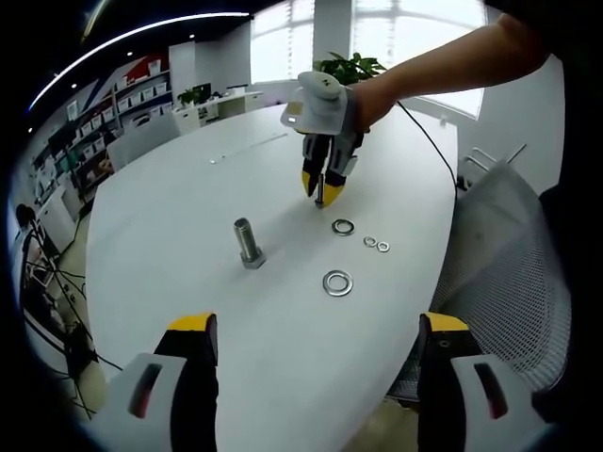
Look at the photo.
Operator: what depth is the large washers seen at x=338, y=281 at
A rough figure will do.
Robot: Roughly 24 centimetres
Operator: Is the small bolt seen at x=320, y=195 nearer to the camera than the large bolt seen at x=250, y=241, or the other way round?
Robot: The large bolt
Operator: Is point x=410, y=237 less than 20 centimetres away from where the picture was taken? Return a boolean.
Robot: False
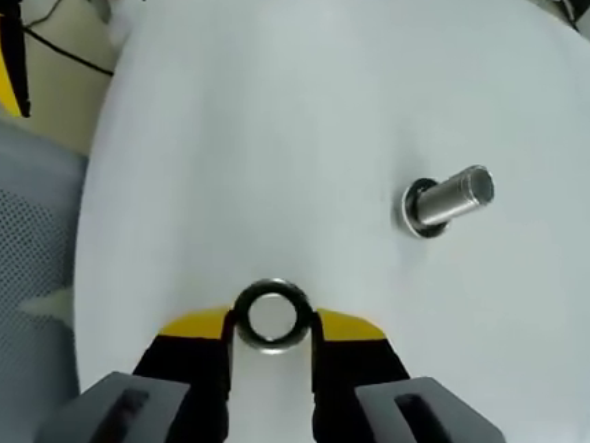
Operator: what depth is the washer seen at x=272, y=287 at
A rough figure will do.
Robot: Roughly 13 centimetres
Operator: Is the upright bolt seen at x=446, y=200 nearer to the camera than point x=290, y=82, or the other way round?
Robot: The upright bolt seen at x=446, y=200
Operator: Is point x=353, y=203 less than 8 centimetres away from where the picture was taken? Return a boolean.
Robot: False
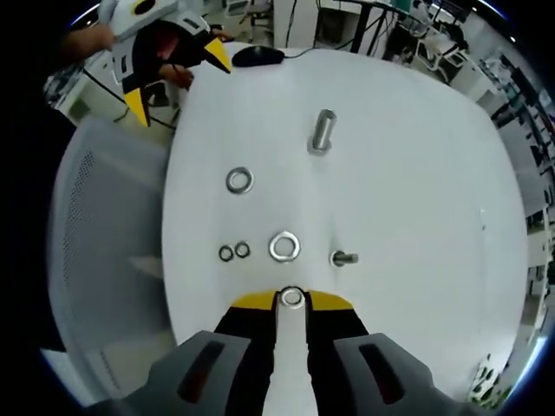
Operator: what depth is the large upright bolt seen at x=323, y=132 at
A rough figure will do.
Robot: Roughly 20 centimetres
Operator: Is the small washer seen at x=292, y=297 nearer to the camera than the small upright bolt seen at x=344, y=256, or the other way round?
Robot: The small washer
Operator: Is point x=362, y=294 less than 34 centimetres away from where the picture was taken? Return a boolean.
Robot: True
